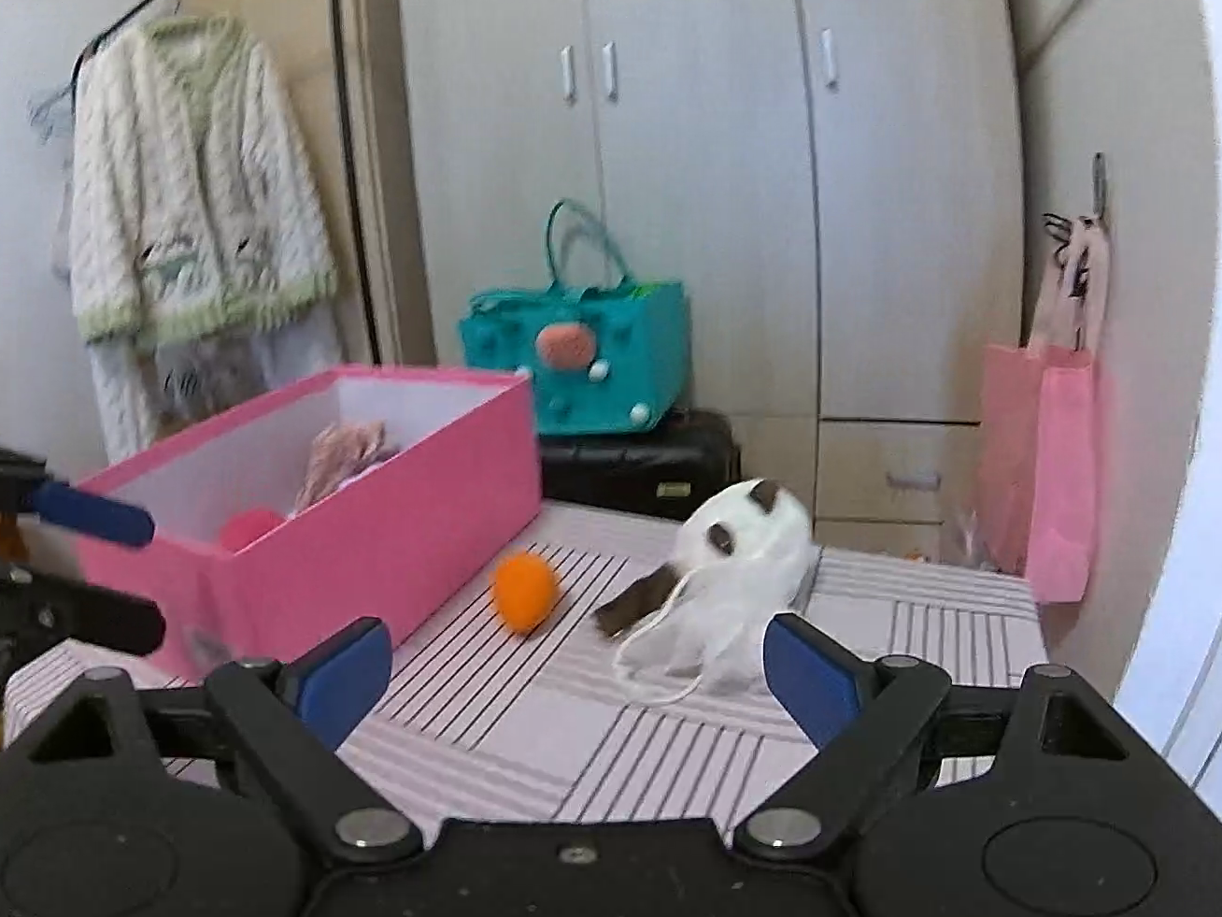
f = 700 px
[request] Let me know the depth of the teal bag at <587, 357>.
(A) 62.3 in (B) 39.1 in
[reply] (B) 39.1 in
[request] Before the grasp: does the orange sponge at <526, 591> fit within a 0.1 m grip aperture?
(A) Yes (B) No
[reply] (A) Yes
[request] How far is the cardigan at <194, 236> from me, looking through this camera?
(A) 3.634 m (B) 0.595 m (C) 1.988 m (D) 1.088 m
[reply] (D) 1.088 m
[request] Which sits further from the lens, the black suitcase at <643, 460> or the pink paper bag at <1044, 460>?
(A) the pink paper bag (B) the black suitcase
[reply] (B) the black suitcase
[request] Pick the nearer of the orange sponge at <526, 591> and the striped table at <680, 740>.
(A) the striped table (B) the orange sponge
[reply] (A) the striped table
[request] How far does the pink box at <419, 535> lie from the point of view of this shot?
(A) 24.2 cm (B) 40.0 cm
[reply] (B) 40.0 cm
